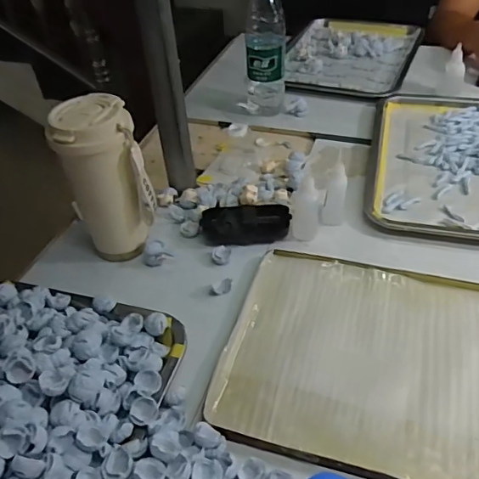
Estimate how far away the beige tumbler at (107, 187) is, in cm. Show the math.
Endpoints: (77, 97), (139, 254)
Real size ≈ 19.6 cm
Size in the image = √((139 - 77)² + (254 - 97)²) = 169 px
Focal length ≈ 500 px
Distance from the camera = focal length × real size / size in the image = 500 × 19.6 / 169 = 58.0 cm
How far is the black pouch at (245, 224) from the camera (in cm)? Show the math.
Endpoints: (200, 225), (289, 223)
Real size ≈ 11.4 cm
Size in the image = √((289 - 200)² + (225 - 223)²) = 89 px
Distance from the camera = focal length × real size / size in the image = 500 × 11.4 / 89 = 64.0 cm
